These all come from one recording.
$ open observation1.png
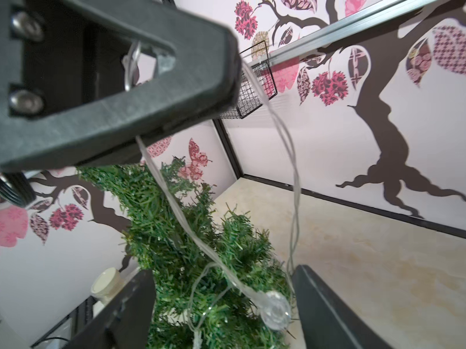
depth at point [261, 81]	0.602m
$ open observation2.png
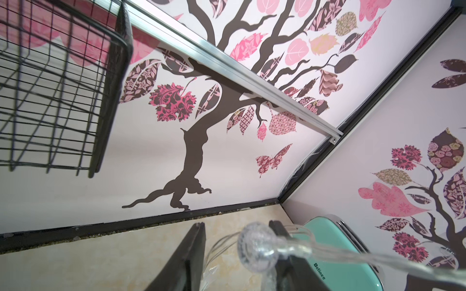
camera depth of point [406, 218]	0.577m
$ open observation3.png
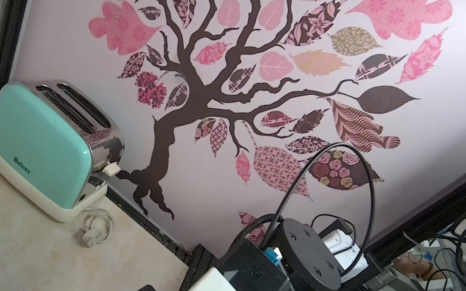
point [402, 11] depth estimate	0.551m
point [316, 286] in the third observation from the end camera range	0.079m
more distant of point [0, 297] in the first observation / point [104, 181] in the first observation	point [0, 297] in the first observation
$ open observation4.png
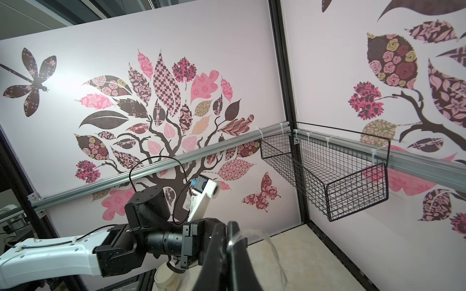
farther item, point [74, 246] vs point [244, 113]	point [244, 113]
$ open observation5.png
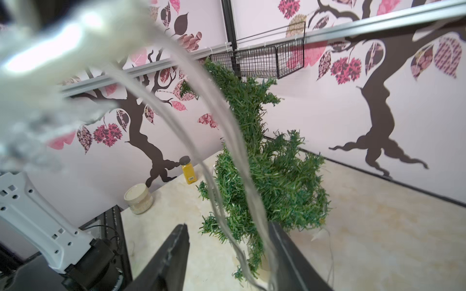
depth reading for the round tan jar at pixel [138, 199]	0.585m
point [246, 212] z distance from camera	0.241m
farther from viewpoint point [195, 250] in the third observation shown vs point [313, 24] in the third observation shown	point [195, 250] in the third observation shown
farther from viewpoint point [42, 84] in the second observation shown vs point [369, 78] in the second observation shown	point [369, 78] in the second observation shown
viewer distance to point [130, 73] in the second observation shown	0.244m
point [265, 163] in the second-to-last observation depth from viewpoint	0.734m
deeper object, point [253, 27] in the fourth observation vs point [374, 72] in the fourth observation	point [253, 27] in the fourth observation
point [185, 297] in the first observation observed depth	0.207m
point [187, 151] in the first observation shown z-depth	0.825m
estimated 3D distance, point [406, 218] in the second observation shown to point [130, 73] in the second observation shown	0.907m
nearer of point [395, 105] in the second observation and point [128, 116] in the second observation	point [128, 116] in the second observation
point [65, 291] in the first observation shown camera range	0.641m
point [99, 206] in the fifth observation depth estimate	0.647m
